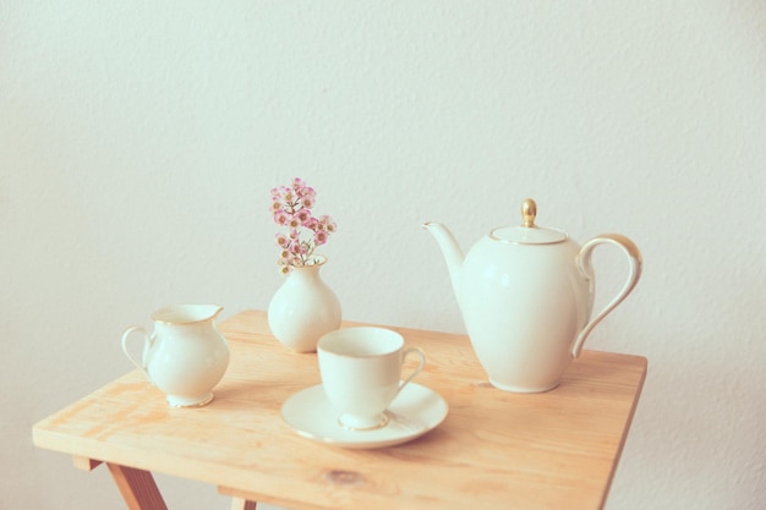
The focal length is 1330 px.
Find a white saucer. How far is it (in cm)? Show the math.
Pixel: (397, 431)
Endpoints: (284, 420), (446, 416)
Apparent size = √((446 − 284)² + (420 − 416)²) = 162 px
Real size ≈ 15.2 cm
Depth = focal length × real size / apparent size = 1330 × 15.2 / 162 = 124.8 cm
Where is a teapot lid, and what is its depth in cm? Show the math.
Pixel: (528, 229)
Endpoints: (491, 231), (565, 234)
Apparent size = √((565 − 491)² + (234 − 231)²) = 74 px
Real size ≈ 7.4 cm
Depth = focal length × real size / apparent size = 1330 × 7.4 / 74 = 133.0 cm
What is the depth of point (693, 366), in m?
1.552
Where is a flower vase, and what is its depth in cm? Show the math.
Pixel: (304, 308)
Endpoints: (294, 350), (317, 256)
Apparent size = √((317 − 294)² + (350 − 256)²) = 97 px
Real size ≈ 10.4 cm
Depth = focal length × real size / apparent size = 1330 × 10.4 / 97 = 142.6 cm
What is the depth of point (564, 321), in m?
1.291
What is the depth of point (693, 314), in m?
1.538
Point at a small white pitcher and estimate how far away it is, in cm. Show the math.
Pixel: (182, 352)
Endpoints: (171, 306), (195, 406)
Apparent size = √((195 − 171)² + (406 − 306)²) = 103 px
Real size ≈ 10.0 cm
Depth = focal length × real size / apparent size = 1330 × 10.0 / 103 = 129.1 cm
